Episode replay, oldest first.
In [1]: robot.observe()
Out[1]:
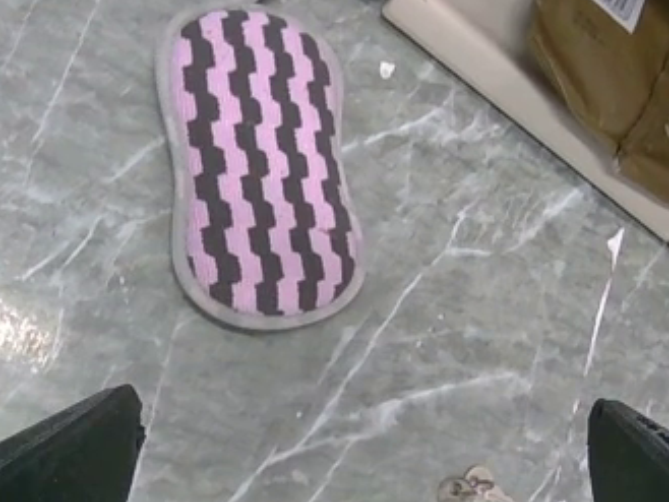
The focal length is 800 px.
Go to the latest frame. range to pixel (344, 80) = 42.5 cm
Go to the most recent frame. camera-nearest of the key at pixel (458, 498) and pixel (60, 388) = pixel (60, 388)
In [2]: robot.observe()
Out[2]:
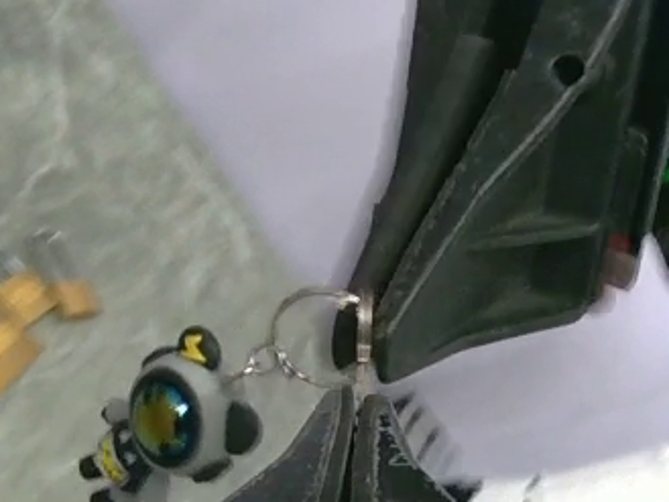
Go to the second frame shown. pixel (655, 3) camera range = 19.7 cm
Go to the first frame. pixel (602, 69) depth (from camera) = 42.6 cm
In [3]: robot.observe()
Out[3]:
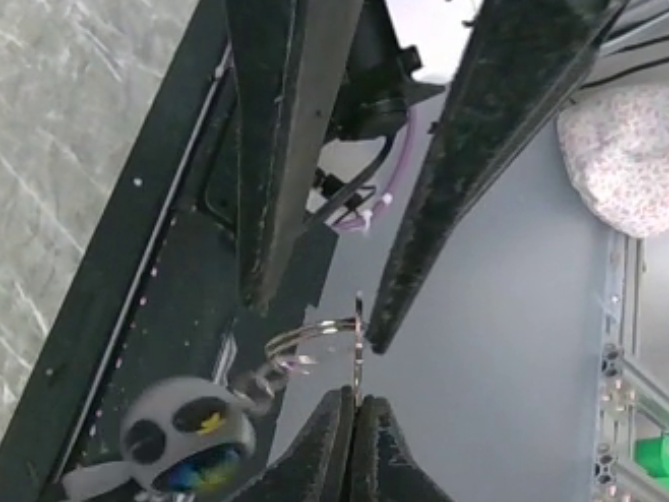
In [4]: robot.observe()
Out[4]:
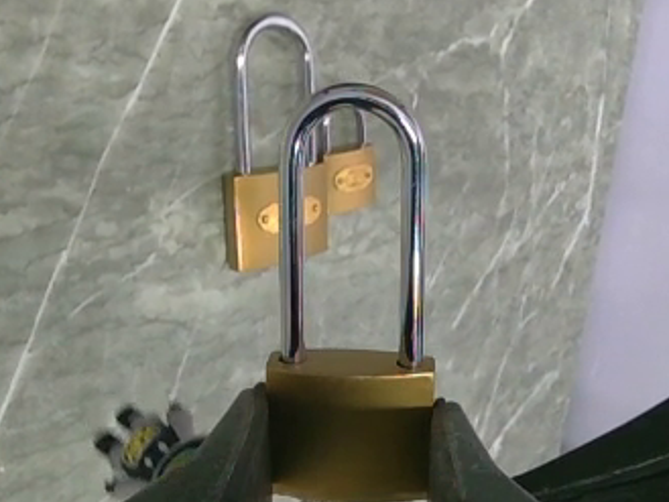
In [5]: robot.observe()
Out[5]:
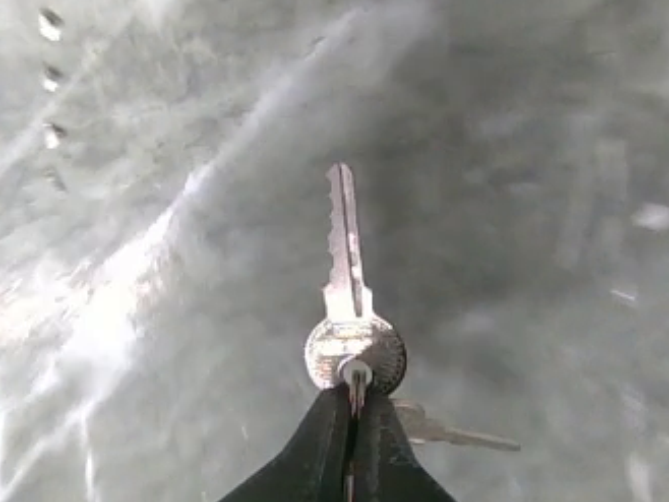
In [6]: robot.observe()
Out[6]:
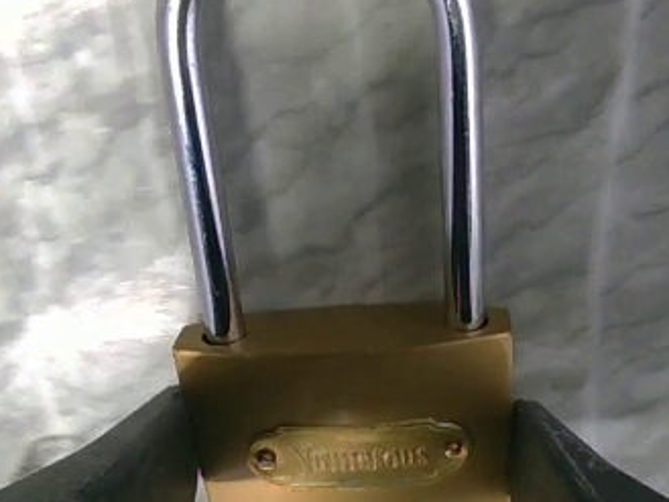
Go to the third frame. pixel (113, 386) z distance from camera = 45.4 cm
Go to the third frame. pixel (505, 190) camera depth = 79.8 cm
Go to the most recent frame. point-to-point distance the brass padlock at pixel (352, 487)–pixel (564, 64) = 7.9 cm
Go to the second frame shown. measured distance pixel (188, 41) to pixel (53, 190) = 28.2 cm
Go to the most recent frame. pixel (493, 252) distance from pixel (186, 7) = 6.2 cm
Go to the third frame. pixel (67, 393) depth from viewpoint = 43.9 cm
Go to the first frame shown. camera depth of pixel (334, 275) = 37.8 cm
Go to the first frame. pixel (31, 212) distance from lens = 34.8 cm
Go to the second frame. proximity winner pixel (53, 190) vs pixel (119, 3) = pixel (53, 190)
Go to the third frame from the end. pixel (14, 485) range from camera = 33.0 cm
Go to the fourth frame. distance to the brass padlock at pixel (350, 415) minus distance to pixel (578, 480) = -2.5 cm
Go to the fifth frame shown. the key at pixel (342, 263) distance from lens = 16.1 cm
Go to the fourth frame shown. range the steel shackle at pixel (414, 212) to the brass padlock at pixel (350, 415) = 3.7 cm
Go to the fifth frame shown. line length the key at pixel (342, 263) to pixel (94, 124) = 5.4 cm
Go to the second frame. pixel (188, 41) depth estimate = 84.5 cm
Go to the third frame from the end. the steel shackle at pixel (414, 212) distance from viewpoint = 13.1 cm
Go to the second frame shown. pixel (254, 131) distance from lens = 84.3 cm
